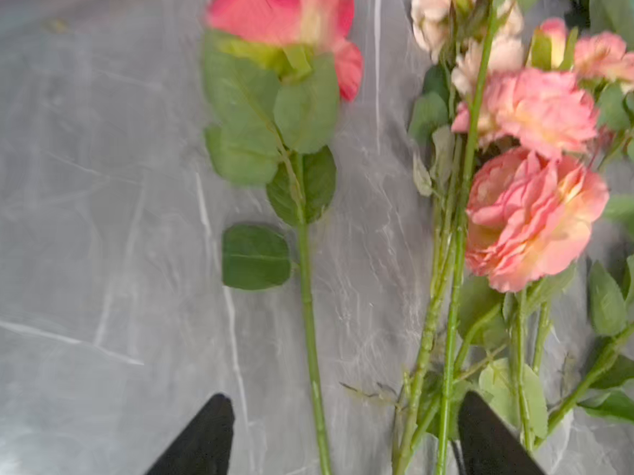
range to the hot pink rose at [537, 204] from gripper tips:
5.2 in.
